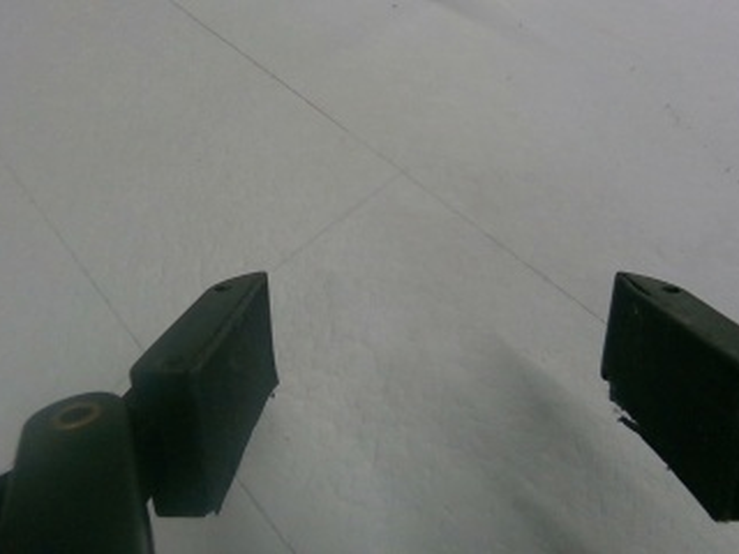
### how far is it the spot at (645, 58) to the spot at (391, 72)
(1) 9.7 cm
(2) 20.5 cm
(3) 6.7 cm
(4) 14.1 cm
(1)

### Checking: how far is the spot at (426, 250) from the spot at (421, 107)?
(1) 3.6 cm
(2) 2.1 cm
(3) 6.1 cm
(3)

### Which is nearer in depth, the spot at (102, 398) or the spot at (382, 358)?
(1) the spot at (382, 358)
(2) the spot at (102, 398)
(2)

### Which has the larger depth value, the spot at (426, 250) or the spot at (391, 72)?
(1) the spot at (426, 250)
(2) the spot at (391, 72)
(2)

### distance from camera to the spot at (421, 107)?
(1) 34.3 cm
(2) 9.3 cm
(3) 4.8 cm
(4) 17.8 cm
(4)

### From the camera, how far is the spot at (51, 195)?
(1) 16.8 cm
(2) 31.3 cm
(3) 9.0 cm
(1)

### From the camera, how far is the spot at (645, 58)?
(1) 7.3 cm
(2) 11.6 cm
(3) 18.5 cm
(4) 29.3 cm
(3)

